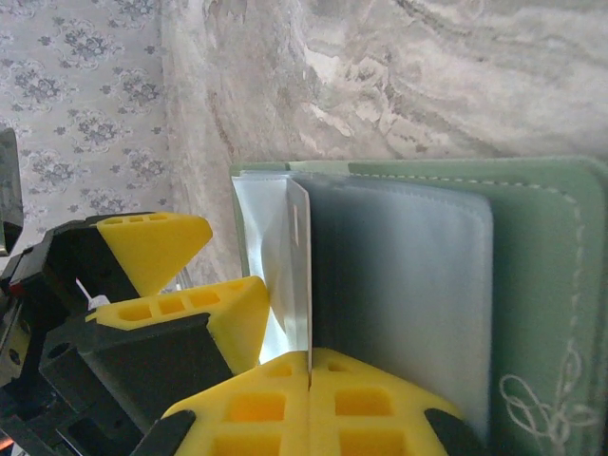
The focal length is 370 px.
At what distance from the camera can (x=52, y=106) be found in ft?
1.681

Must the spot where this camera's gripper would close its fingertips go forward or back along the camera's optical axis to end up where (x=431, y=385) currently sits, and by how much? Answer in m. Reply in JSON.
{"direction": "back", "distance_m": 0.021}

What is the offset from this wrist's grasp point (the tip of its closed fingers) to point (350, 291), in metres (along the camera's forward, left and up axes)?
(0.003, -0.011, 0.019)

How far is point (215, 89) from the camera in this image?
238 mm

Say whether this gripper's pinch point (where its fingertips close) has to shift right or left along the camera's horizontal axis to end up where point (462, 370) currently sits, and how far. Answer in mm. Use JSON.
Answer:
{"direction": "right", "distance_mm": 27}

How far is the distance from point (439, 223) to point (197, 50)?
270 millimetres

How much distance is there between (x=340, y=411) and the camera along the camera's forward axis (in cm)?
7.2

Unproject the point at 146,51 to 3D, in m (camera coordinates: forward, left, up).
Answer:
(0.538, 0.232, 0.259)

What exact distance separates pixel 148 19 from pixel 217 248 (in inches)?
16.68

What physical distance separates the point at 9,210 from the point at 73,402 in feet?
0.231

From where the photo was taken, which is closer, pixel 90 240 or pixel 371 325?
pixel 371 325

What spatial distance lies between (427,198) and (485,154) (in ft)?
0.041

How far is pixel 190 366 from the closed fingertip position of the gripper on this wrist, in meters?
0.047

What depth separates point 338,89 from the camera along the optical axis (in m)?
0.102

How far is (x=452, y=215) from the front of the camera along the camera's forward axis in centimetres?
6.4

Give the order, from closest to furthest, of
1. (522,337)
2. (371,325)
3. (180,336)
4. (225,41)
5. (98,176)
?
(522,337) < (371,325) < (180,336) < (225,41) < (98,176)

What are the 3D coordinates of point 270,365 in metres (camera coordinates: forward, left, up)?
(0.082, 0.008, -0.030)

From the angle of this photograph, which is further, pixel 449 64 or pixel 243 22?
pixel 243 22

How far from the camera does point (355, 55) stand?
0.093m

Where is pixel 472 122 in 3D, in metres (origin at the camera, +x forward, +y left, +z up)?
(0.064, -0.029, 0.018)

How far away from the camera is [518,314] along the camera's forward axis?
55 millimetres

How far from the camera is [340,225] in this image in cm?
9.8

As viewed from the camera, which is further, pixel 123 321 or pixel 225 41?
pixel 225 41

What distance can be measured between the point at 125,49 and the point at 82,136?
140mm

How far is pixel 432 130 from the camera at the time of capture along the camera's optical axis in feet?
0.238

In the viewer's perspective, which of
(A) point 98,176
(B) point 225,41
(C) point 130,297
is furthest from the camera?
(A) point 98,176

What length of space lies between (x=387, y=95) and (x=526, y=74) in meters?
0.034
